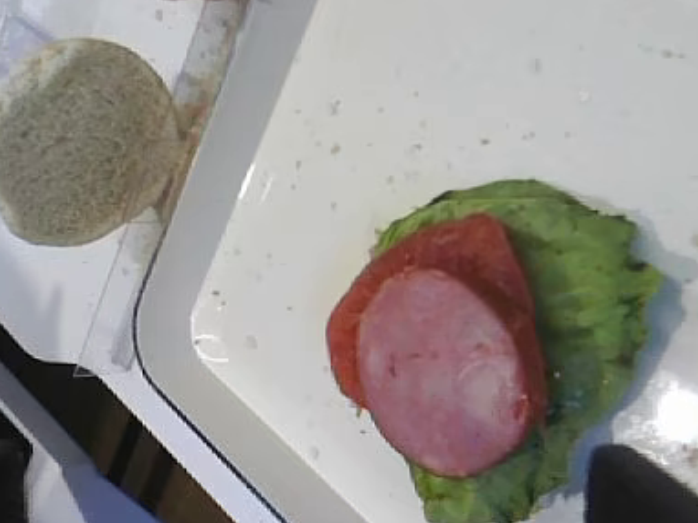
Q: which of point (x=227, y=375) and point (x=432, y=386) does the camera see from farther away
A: point (x=227, y=375)
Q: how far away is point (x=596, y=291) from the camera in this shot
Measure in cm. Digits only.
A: 26.1
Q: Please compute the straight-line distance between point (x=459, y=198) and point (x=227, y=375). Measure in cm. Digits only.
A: 14.0
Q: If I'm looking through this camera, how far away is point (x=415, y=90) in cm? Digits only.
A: 31.8
